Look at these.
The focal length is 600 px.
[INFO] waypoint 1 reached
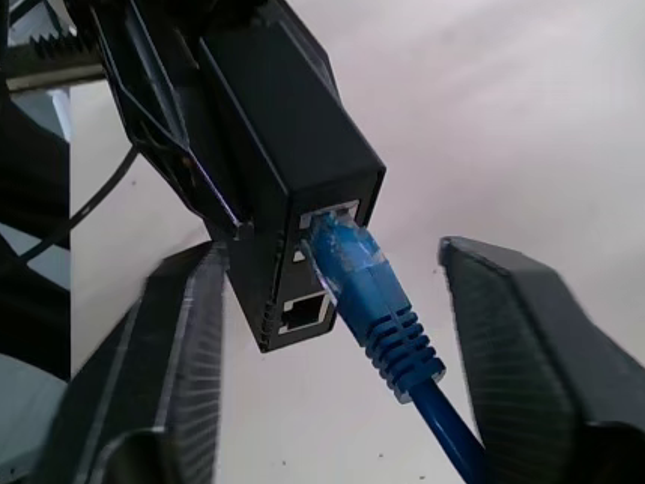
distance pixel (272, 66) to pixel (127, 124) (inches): 1.4
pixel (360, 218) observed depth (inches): 4.4
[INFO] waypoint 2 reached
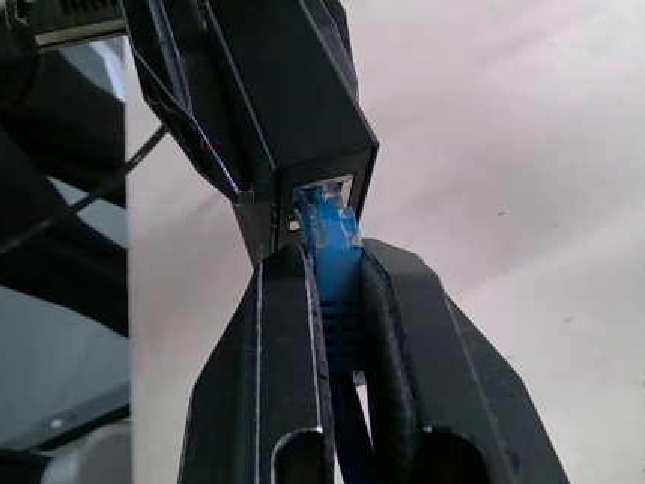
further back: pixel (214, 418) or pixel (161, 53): pixel (161, 53)
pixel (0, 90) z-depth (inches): 10.9
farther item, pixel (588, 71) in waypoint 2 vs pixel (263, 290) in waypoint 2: pixel (588, 71) in waypoint 2
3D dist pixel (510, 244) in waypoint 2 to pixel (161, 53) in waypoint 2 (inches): 5.9
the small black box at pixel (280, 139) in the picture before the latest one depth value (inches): 4.1
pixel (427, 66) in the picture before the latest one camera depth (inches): 12.2
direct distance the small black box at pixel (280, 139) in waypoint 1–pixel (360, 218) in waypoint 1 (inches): 0.9
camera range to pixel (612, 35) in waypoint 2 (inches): 9.7
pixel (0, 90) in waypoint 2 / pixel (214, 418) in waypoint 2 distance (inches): 10.8
